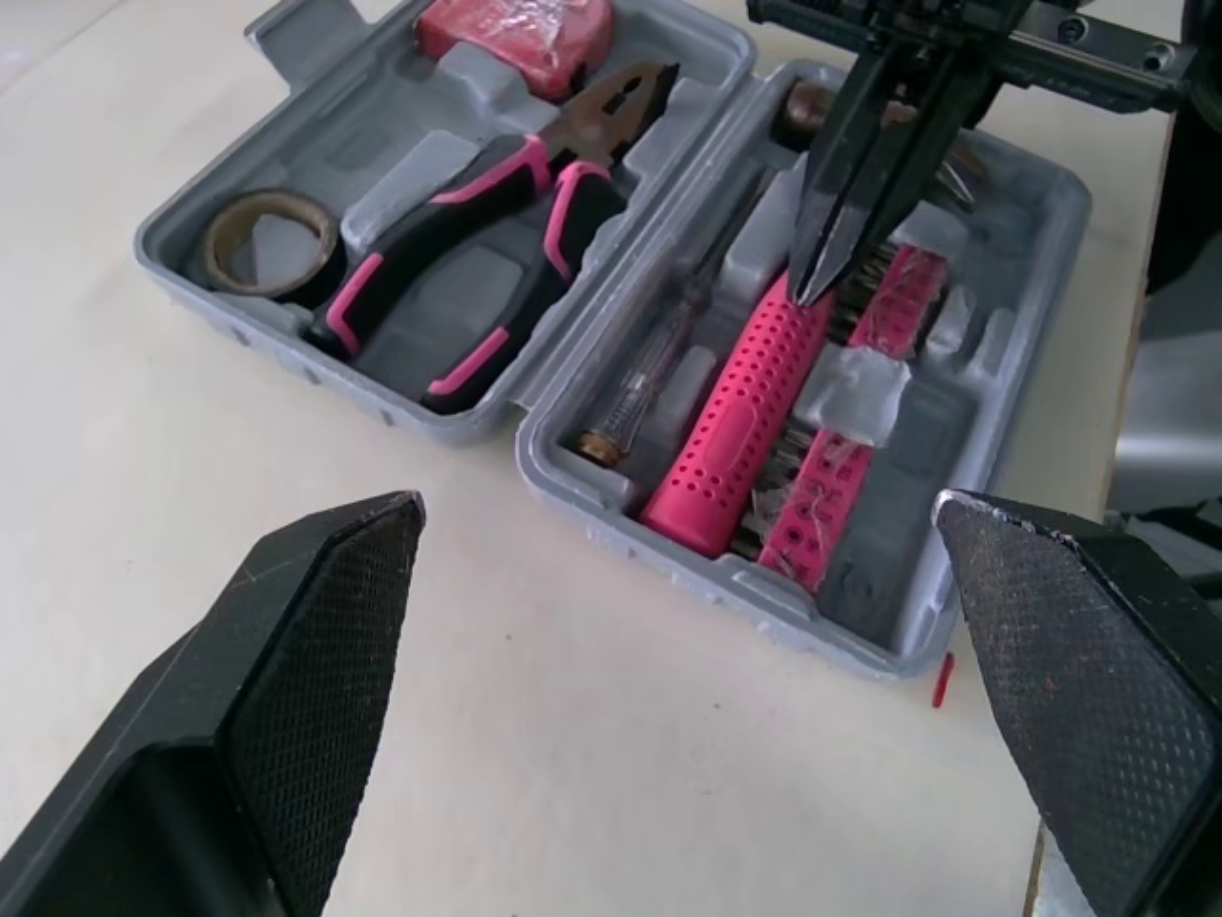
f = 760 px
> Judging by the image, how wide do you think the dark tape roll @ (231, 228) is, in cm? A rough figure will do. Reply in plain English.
Side to side, the width of the dark tape roll @ (231, 228) is about 4 centimeters.
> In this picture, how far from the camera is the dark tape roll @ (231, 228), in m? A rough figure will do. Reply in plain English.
The camera is separated from the dark tape roll @ (231, 228) by 0.23 meters.
